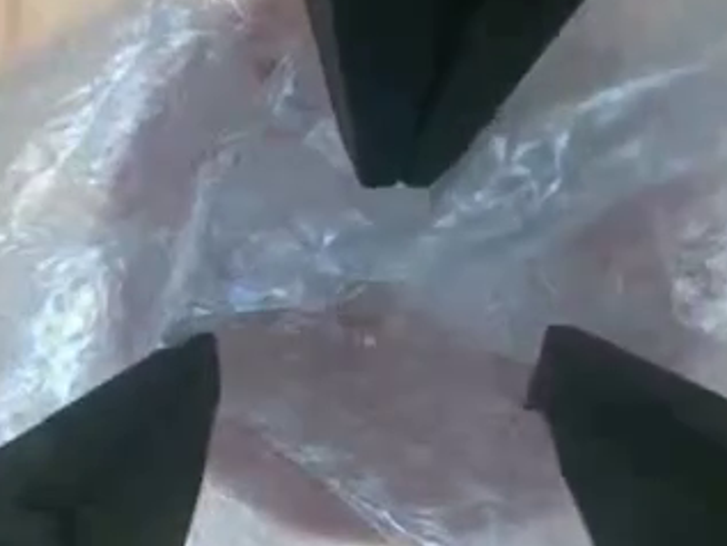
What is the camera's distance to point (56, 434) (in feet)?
0.232

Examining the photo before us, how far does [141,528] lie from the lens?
75 mm

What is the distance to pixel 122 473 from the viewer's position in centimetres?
6.8

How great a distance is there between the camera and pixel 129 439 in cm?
7.1

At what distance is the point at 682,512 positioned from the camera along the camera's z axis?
0.078 metres

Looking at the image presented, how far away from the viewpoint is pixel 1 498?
0.192ft

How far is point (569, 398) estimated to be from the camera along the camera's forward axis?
0.101 metres

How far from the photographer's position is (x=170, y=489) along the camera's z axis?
3.32 inches
